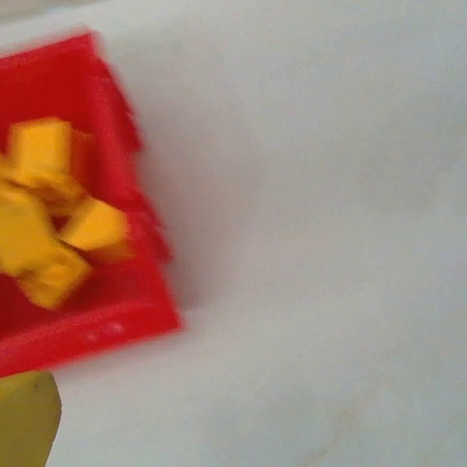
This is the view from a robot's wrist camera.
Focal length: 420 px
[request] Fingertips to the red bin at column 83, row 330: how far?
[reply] 158 millimeters.
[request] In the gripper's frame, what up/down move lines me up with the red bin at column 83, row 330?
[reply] Down 67 millimeters.
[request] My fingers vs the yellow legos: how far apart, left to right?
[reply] Left 132 millimeters.
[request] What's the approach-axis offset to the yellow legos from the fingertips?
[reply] 148 millimeters.
